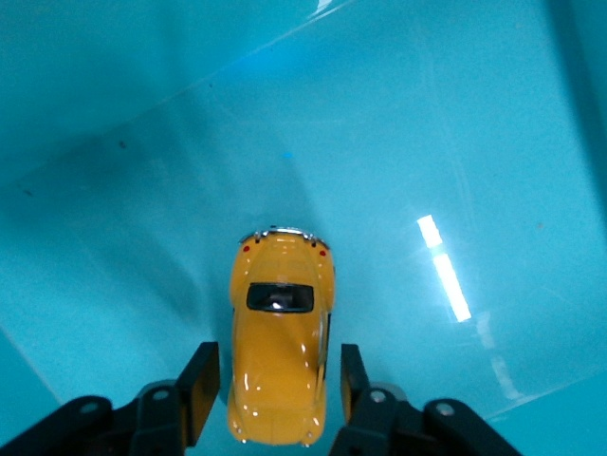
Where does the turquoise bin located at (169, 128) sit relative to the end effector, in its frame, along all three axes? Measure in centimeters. left by 4.9, then up by 10.3, then forward by 0.8
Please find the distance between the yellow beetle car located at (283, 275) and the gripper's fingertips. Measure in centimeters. 4.6
